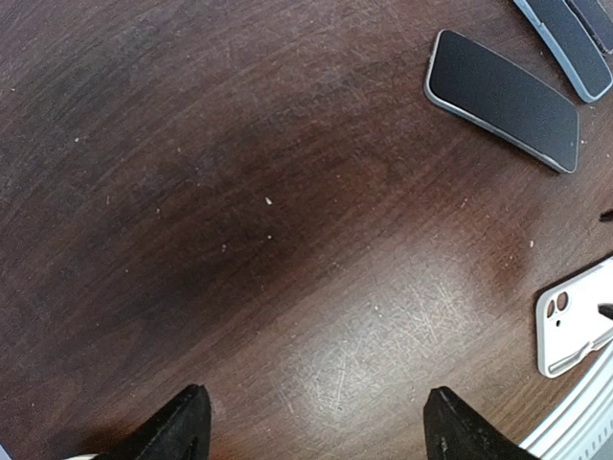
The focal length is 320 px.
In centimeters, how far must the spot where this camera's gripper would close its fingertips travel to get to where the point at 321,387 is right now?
10.9

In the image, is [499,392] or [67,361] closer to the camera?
[67,361]

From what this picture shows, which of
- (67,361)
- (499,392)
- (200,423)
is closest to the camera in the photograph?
(200,423)

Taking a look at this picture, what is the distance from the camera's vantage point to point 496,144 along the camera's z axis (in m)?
0.206

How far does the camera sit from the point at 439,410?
0.271 feet

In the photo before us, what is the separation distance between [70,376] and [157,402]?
2.98 inches

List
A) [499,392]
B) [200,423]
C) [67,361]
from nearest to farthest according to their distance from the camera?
[200,423]
[67,361]
[499,392]

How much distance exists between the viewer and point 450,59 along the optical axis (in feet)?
0.649

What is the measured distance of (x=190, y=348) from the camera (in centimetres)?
18.7

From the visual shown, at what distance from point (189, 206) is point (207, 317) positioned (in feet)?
0.228

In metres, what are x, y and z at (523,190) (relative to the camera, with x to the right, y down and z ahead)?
(0.158, -0.038, 0.208)

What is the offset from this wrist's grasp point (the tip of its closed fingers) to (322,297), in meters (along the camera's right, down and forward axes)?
(0.003, -0.018, 0.102)

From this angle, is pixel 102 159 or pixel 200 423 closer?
pixel 200 423

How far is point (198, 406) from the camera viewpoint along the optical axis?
0.284 ft

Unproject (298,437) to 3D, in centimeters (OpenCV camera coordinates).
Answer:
(-1.1, 13.5, 19.2)

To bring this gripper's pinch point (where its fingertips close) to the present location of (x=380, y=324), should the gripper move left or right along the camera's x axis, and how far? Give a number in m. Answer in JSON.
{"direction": "right", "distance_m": 0.041}

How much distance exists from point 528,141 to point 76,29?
38.0 centimetres

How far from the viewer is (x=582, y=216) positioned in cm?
21.3

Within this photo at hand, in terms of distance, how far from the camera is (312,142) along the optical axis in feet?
0.641

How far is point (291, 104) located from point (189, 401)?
0.579ft

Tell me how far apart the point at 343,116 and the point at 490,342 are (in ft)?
0.622

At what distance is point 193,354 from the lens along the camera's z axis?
0.188m

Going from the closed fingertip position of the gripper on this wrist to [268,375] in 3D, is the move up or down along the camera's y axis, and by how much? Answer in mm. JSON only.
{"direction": "down", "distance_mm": 33}

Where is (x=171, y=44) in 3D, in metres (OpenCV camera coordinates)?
(-0.103, -0.141, 0.188)

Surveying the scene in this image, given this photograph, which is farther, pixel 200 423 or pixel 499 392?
pixel 499 392

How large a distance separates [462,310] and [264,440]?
16.2 cm

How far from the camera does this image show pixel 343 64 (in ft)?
0.648
